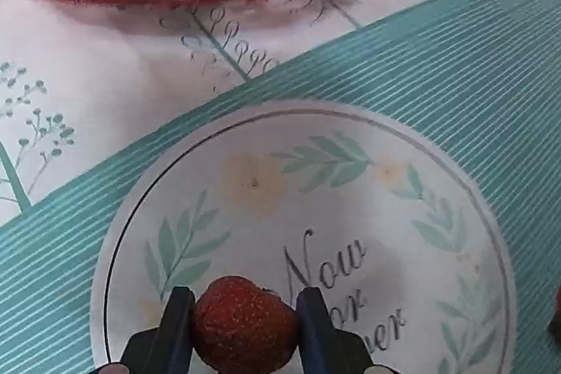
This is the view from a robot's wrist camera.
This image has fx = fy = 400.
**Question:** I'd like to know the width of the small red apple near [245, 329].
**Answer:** Something like 0.031 m.

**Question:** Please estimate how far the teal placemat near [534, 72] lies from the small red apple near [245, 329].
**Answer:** Looks like 0.266 m.

